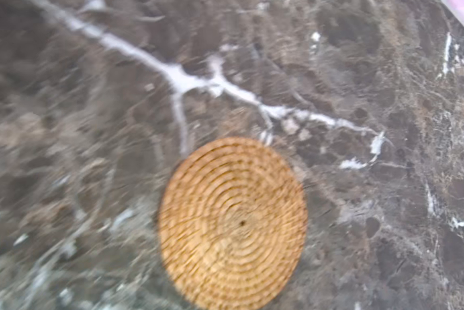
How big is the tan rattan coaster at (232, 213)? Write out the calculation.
True span: about 10.6 cm
Opposite edges: (207, 309), (256, 141)
Span in pixels = sqrt((256 - 207)^2 + (309 - 141)^2) = 175 px
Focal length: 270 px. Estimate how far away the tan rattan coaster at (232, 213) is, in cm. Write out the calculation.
Distance from the camera = focal length * true span / span in pixels = 270 * 10.6 / 175 = 16.4 cm
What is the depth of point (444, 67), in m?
0.260
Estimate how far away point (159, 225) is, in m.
0.160
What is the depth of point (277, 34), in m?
0.191
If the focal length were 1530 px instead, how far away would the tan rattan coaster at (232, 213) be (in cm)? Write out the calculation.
Distance from the camera = focal length * true span / span in pixels = 1530 * 10.6 / 175 = 92.7 cm
